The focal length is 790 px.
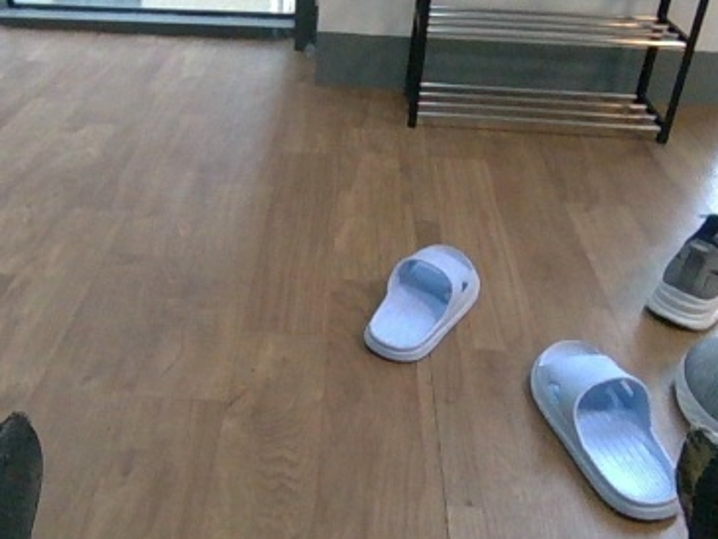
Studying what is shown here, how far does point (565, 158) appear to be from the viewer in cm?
146.7

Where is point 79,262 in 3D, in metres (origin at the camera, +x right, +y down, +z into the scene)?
(-0.394, -0.010, 1.074)

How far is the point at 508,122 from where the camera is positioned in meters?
1.595

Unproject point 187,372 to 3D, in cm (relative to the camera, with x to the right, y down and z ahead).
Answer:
(-19.7, 11.9, 88.6)

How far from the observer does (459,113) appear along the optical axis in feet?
5.348

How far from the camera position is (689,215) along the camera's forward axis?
4.254ft

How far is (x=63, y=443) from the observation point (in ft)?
2.543

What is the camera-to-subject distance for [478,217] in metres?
1.248

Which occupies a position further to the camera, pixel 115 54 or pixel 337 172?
pixel 115 54

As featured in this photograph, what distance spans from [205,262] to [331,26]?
80.6 cm

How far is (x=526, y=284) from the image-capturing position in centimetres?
109.3

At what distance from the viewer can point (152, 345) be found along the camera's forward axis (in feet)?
3.035

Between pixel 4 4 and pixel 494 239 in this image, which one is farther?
pixel 4 4

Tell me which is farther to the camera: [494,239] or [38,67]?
[38,67]

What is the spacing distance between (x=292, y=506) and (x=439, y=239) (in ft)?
1.812

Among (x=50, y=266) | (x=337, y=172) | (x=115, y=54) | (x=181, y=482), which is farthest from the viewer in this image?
(x=115, y=54)

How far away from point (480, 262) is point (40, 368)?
0.609m

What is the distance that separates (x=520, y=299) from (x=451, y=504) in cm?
38.0

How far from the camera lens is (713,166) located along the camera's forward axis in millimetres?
1471

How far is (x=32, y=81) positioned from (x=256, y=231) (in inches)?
33.03

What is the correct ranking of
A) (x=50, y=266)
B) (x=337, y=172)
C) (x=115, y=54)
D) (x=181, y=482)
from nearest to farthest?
(x=181, y=482)
(x=50, y=266)
(x=337, y=172)
(x=115, y=54)

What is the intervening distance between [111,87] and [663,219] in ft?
3.689

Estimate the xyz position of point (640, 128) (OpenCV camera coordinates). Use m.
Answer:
(0.551, -0.277, 1.605)
